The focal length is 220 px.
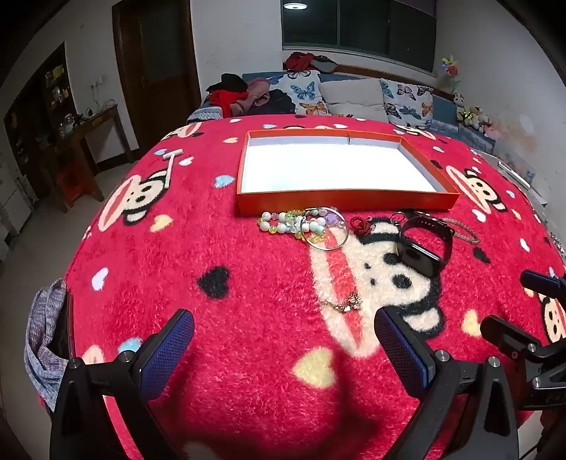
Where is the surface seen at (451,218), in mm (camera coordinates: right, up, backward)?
(266, 42, -265)

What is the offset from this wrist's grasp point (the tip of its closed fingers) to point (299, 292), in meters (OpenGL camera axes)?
(0.016, -0.009, -0.067)

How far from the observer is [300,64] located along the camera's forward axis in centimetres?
156.1

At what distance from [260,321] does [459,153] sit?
711mm

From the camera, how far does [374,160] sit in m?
0.36

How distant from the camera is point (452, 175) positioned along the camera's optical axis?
1.172 ft

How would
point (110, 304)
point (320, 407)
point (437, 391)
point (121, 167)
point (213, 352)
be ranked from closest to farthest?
point (437, 391) → point (320, 407) → point (213, 352) → point (110, 304) → point (121, 167)

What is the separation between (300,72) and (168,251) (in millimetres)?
2069

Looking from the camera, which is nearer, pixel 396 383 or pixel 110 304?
pixel 396 383

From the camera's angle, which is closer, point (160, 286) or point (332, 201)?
point (160, 286)

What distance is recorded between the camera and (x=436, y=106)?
161.1 centimetres

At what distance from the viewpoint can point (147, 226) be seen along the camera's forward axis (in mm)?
264

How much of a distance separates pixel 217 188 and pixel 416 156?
38.2cm

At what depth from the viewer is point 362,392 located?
0.442 ft

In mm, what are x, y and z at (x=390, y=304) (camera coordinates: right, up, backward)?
(103, -56, -184)

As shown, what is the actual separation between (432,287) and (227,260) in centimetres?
22.3

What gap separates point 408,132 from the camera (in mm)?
515

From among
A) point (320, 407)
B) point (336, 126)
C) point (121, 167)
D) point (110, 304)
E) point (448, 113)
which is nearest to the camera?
point (320, 407)

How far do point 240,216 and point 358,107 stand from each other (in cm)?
203.7

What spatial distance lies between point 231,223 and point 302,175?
5.45 inches

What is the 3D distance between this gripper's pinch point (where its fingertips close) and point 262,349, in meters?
0.06

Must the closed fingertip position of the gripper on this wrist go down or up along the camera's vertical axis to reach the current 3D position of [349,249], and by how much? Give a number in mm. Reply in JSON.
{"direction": "up", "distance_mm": 30}

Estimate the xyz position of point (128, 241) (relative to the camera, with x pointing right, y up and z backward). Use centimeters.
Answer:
(-21.5, 0.5, -24.7)

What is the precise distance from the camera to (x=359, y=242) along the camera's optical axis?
23.6 cm

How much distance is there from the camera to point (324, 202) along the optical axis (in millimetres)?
256

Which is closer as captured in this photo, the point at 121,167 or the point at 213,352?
the point at 213,352

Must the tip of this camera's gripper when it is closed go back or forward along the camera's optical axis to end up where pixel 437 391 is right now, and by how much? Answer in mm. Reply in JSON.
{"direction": "back", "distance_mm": 85}
